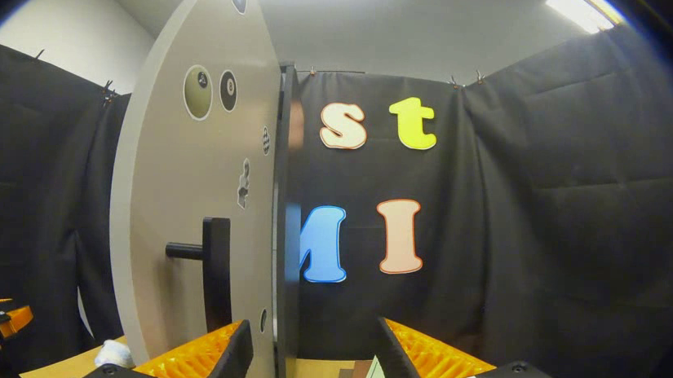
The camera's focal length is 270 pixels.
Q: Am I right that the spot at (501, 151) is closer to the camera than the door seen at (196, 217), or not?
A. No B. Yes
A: A
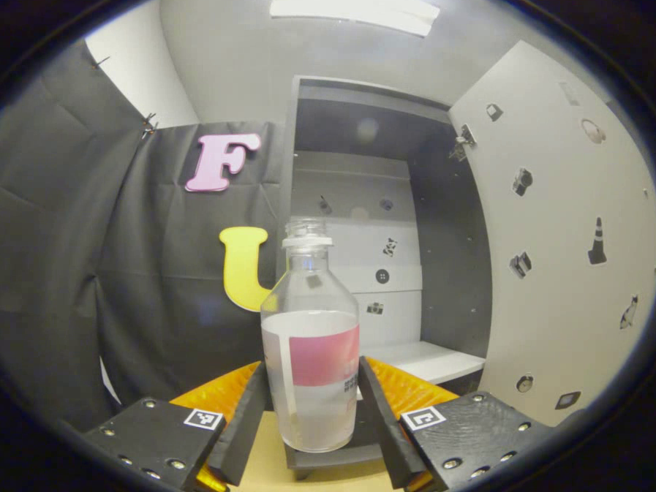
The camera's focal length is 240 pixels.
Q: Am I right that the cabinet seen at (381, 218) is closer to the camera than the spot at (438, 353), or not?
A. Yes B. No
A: B
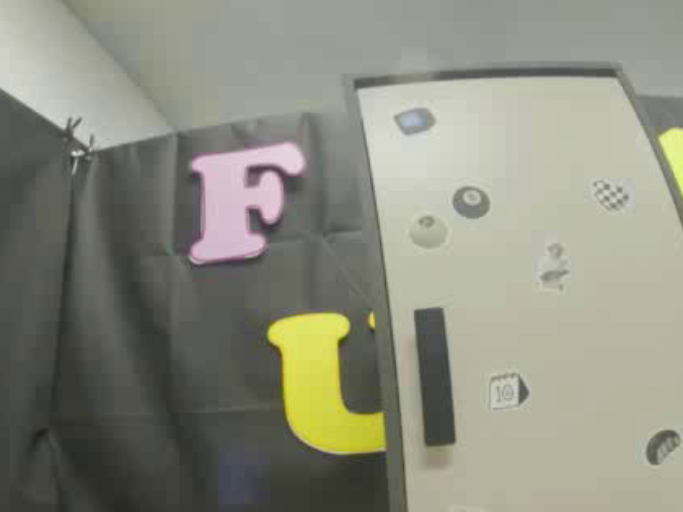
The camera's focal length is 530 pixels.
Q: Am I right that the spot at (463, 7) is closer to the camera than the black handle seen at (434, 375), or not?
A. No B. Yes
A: A
